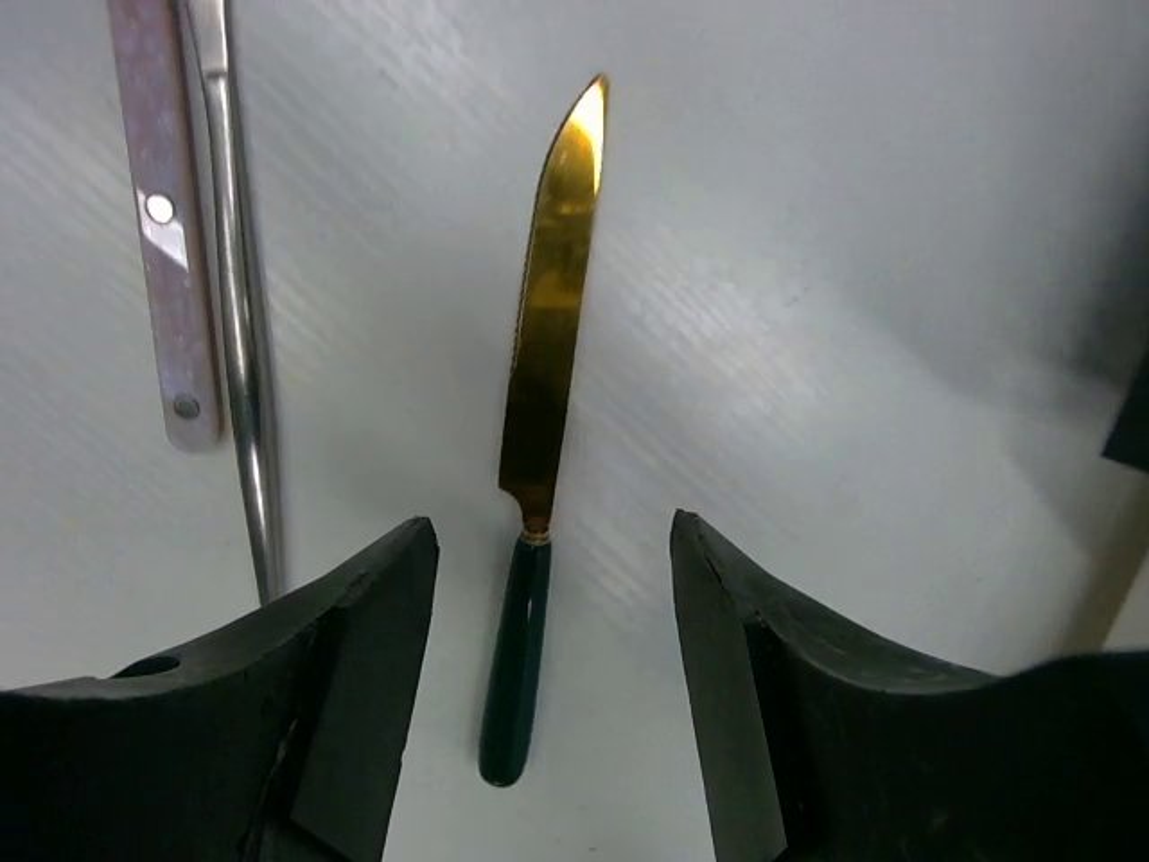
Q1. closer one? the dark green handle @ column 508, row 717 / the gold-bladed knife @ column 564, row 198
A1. gold-bladed knife

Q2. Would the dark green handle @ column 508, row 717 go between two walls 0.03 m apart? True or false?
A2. True.

